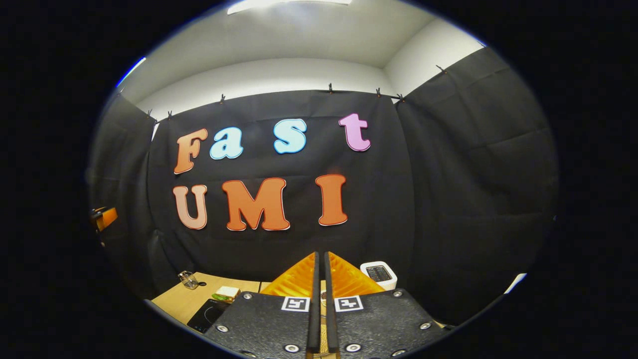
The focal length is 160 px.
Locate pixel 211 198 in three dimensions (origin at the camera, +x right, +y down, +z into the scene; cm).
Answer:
(-61.9, 10.0, 76.7)

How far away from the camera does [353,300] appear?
0.202ft

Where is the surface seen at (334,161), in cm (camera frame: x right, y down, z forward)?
(8.4, -13.5, 89.3)

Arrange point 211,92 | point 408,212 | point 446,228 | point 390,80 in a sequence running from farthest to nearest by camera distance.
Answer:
1. point 390,80
2. point 211,92
3. point 408,212
4. point 446,228

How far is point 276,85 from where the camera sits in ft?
4.727

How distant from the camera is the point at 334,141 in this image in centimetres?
89.9

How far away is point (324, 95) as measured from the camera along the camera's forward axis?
3.217 ft

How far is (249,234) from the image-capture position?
2.517ft

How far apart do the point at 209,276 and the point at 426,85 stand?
199.6 cm

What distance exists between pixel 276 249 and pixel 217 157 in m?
0.703

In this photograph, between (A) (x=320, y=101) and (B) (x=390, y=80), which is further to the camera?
(B) (x=390, y=80)

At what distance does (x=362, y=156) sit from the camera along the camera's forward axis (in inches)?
36.49

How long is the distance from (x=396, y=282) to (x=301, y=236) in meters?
0.546

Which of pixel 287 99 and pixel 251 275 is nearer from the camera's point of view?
pixel 251 275

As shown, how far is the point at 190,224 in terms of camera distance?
726 millimetres

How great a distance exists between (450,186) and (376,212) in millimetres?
478

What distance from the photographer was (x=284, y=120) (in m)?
0.898

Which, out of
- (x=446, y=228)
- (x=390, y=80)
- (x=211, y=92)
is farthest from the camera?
(x=390, y=80)

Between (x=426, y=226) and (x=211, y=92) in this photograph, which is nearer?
(x=426, y=226)

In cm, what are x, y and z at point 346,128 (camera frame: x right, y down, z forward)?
(16.8, -37.6, 92.3)

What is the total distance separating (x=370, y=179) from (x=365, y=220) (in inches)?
10.62

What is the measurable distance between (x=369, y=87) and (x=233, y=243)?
234.0 centimetres

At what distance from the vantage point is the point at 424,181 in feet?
2.749
